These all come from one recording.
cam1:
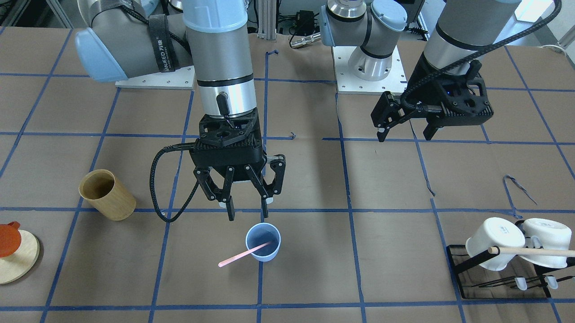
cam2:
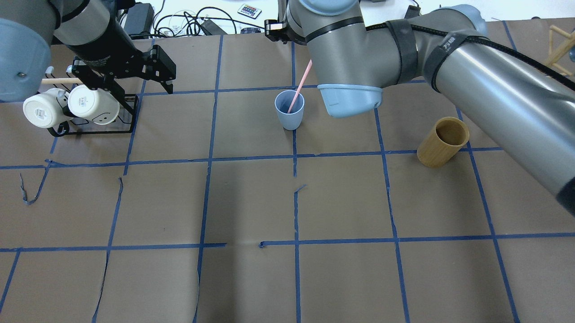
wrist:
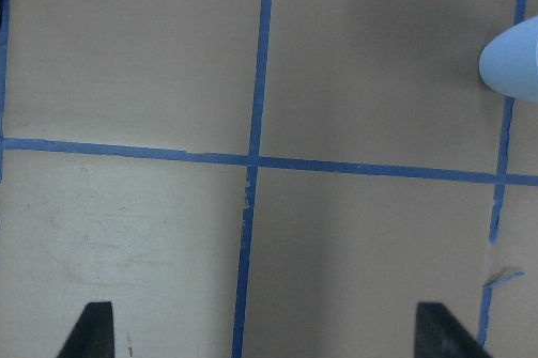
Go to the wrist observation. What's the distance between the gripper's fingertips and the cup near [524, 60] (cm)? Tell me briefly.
34.2 centimetres in a straight line.
